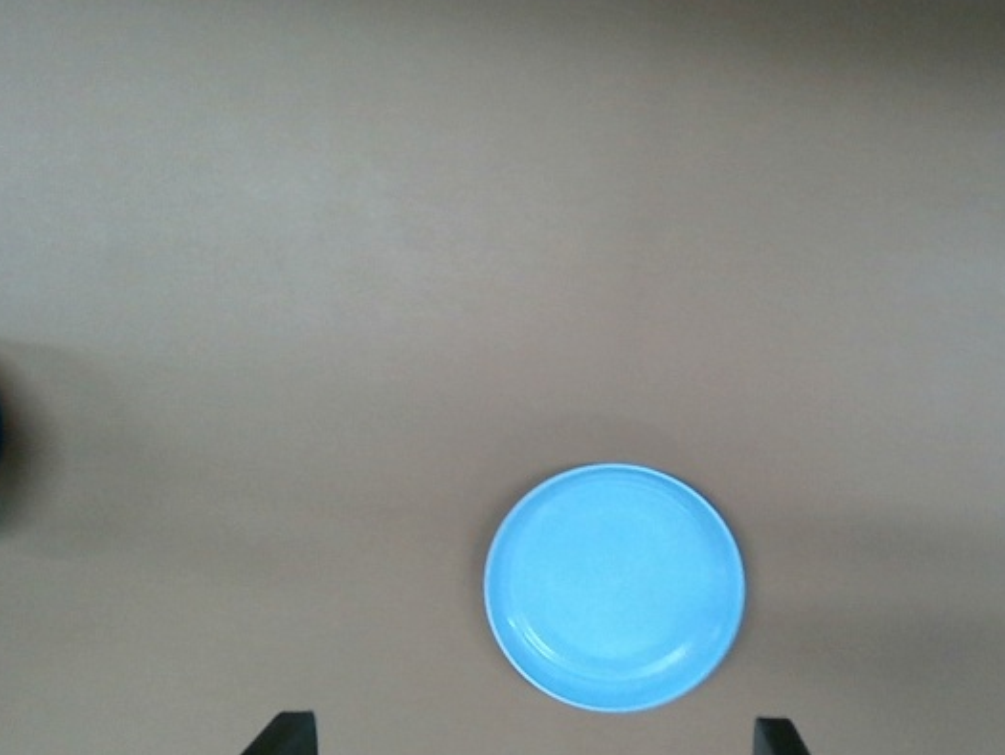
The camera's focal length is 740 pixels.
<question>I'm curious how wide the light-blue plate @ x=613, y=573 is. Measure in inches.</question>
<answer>Approximately 7.9 inches</answer>
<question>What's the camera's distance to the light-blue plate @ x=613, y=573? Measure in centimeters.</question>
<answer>Approximately 58.4 centimeters</answer>
